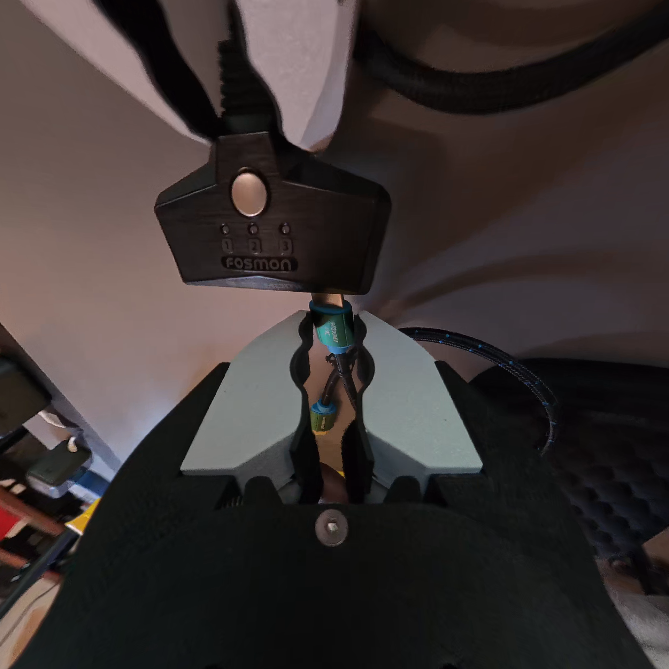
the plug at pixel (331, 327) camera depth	12.9 cm.
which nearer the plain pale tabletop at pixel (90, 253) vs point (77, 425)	The plain pale tabletop at pixel (90, 253).
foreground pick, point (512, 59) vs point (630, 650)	Point (630, 650).
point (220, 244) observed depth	11.7 cm.
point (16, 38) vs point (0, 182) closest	Point (16, 38).
